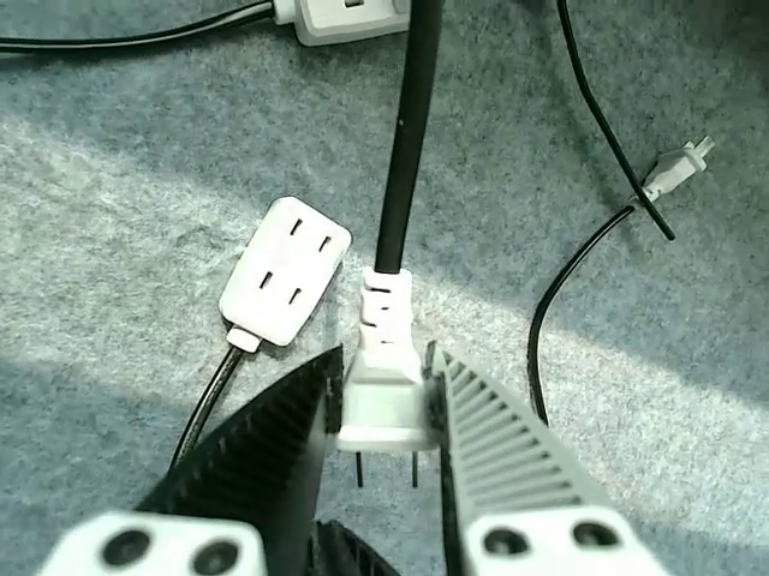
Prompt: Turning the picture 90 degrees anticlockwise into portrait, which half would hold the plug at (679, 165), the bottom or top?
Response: top

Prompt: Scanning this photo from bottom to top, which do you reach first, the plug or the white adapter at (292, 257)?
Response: the white adapter

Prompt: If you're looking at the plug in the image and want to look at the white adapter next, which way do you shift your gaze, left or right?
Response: left

